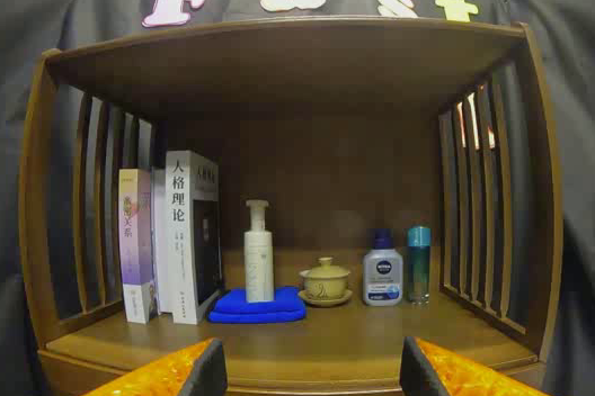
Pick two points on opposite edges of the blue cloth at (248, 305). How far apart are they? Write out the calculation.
Physical size ≈ 12.5 cm
Edges: (212, 307), (304, 303)
Apparent size = √((304 − 212)² + (307 − 303)²) = 92 px
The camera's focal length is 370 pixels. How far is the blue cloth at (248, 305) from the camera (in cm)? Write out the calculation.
Depth = focal length × physical size / apparent size = 370 × 12.5 / 92 = 50.3 cm
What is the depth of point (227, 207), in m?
0.654
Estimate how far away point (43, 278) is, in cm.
31.8
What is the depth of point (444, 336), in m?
0.379
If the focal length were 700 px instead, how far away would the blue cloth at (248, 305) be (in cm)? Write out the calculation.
Depth = focal length × physical size / apparent size = 700 × 12.5 / 92 = 95.1 cm
